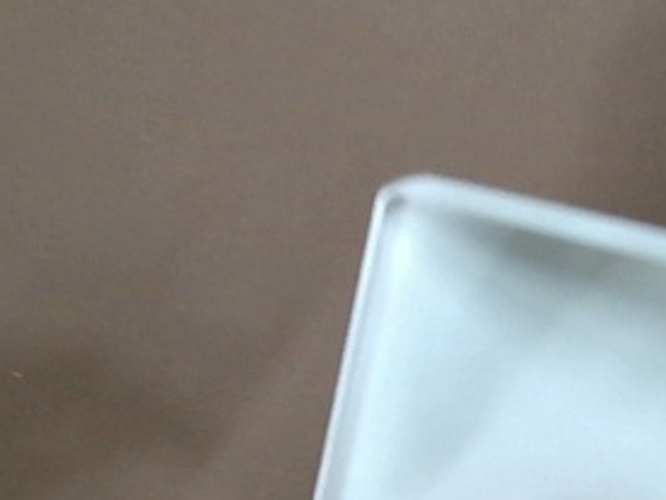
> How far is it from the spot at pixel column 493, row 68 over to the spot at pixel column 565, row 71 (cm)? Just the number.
3
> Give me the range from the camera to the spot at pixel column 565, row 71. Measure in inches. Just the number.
13
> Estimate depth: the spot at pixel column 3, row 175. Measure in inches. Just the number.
15
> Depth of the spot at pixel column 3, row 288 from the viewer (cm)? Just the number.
38
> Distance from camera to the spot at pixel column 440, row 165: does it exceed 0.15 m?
Yes.
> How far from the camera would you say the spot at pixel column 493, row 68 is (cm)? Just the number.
35
